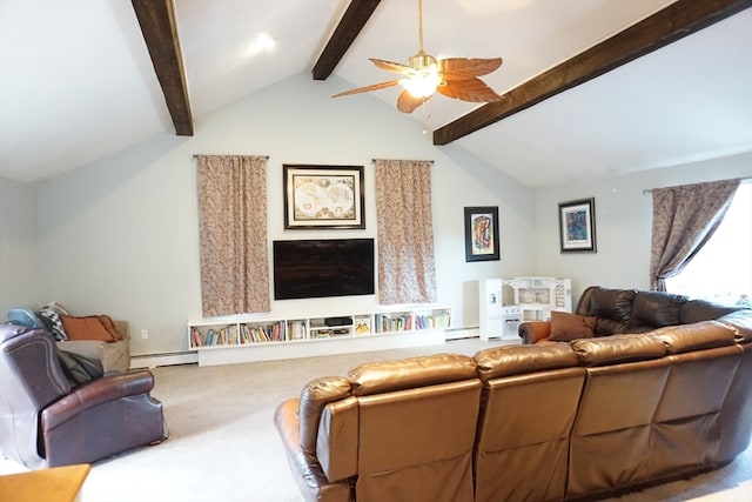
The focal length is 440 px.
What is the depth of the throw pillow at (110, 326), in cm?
512.5
